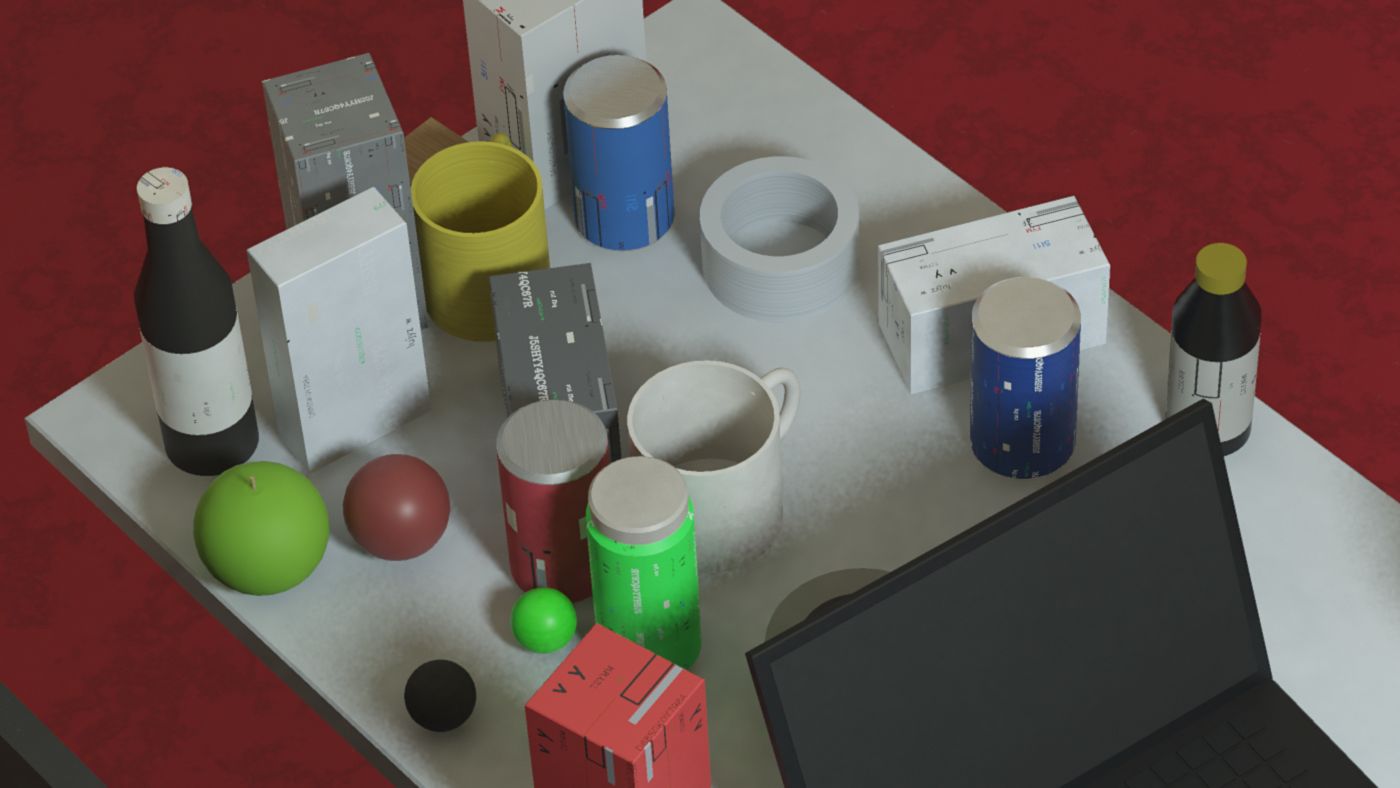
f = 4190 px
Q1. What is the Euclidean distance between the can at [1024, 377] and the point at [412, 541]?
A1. 1.3 feet

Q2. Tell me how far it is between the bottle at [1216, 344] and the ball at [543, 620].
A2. 1.4 feet

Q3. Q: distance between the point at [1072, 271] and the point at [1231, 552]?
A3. 0.9 feet

